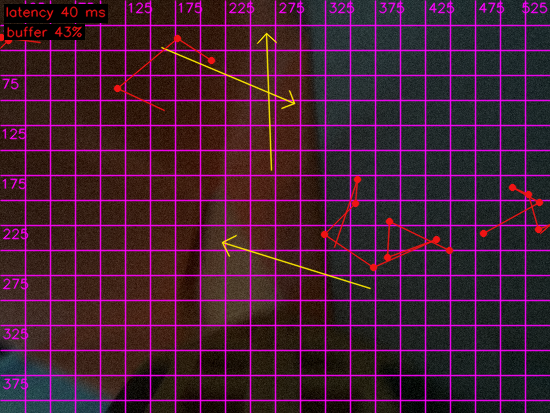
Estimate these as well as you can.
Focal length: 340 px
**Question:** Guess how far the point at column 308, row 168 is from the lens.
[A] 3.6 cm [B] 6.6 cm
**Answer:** [B]

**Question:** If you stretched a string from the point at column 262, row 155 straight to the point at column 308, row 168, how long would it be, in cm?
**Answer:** 1.5 cm

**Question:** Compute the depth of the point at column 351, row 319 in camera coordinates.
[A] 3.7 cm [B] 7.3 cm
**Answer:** [B]

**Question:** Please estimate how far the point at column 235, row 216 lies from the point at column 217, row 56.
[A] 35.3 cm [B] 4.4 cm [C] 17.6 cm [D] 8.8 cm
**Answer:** [B]

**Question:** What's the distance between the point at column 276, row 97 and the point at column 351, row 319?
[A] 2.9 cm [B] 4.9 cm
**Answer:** [B]

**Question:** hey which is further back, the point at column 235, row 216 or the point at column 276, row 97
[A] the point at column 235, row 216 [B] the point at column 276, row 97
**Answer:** [A]

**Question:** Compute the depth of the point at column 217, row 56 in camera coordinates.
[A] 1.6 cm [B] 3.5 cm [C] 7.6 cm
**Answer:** [C]

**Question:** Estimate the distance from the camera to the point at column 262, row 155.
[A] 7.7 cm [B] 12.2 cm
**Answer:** [A]

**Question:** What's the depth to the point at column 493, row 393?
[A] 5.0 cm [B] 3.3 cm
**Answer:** [A]

